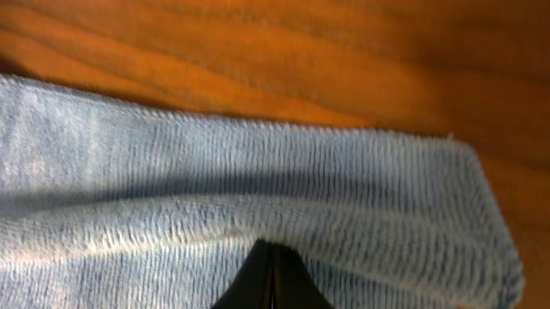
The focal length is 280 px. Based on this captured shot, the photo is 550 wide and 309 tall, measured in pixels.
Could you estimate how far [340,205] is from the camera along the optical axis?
93 millimetres

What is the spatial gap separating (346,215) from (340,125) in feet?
0.101

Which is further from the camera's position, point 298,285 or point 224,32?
point 224,32

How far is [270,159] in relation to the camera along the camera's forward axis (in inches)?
3.84

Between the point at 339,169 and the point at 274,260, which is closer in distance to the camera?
the point at 274,260

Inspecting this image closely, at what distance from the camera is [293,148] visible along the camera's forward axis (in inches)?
3.82

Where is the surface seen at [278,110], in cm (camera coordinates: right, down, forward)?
(0.2, -1.6, 10.2)

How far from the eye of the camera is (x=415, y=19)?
0.100m

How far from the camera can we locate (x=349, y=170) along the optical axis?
9.4cm

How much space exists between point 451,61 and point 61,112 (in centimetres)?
14.7

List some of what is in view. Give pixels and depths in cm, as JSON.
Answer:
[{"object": "cloth", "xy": [259, 163], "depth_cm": 9.8}]

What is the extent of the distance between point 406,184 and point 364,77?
4.0 centimetres

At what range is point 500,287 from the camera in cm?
8.3

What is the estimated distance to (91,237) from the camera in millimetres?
97

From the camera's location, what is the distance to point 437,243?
0.279ft

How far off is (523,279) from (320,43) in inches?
4.01

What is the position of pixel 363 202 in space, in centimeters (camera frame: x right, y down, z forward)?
(3.0, 1.6, 9.2)
